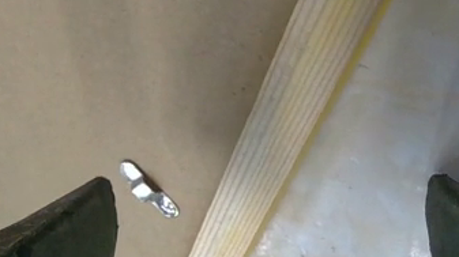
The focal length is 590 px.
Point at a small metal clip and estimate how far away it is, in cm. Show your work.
Pixel: (145, 191)
Endpoints: (120, 165), (173, 216)
Size in pixels = √((173 - 120)² + (216 - 165)²) = 74 px
Real size ≈ 2.5 cm
Distance = focal length × real size / size in pixels = 590 × 2.5 / 74 = 19.9 cm
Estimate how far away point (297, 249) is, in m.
0.186
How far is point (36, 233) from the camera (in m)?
0.102
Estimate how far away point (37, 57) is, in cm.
18.8
